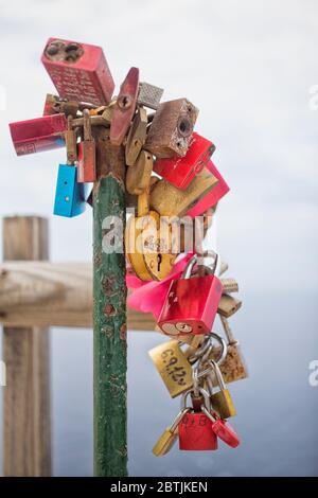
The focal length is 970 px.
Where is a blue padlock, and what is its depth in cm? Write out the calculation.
Pixel: (69, 192)
Opposite edges: (68, 164), (70, 217)
Size in the image = sqrt((70 - 68)^2 + (217 - 164)^2) = 53 px
Real size: about 3.9 cm
Distance from the camera = focal length * real size / size in the image = 970 * 3.9 / 53 = 71.4 cm
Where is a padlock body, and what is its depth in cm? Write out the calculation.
Pixel: (78, 72)
Opposite edges: (46, 46), (110, 96)
Size in the image = sqrt((110 - 46)^2 + (96 - 46)^2) = 81 px
Real size: about 5.6 cm
Distance from the camera = focal length * real size / size in the image = 970 * 5.6 / 81 = 67.1 cm
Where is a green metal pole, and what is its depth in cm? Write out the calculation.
Pixel: (109, 312)
Opposite edges: (106, 130), (112, 474)
Size in the image = sqrt((112 - 106)^2 + (474 - 130)^2) = 344 px
Real size: about 24.4 cm
Distance from the camera = focal length * real size / size in the image = 970 * 24.4 / 344 = 68.8 cm
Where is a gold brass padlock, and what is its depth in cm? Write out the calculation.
Pixel: (147, 244)
Opposite edges: (133, 166), (154, 279)
Size in the image = sqrt((154 - 133)^2 + (279 - 166)^2) = 115 px
Real size: about 8.3 cm
Distance from the camera = focal length * real size / size in the image = 970 * 8.3 / 115 = 70.0 cm
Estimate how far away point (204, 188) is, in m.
0.73
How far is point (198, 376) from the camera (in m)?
0.78
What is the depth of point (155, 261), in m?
0.71
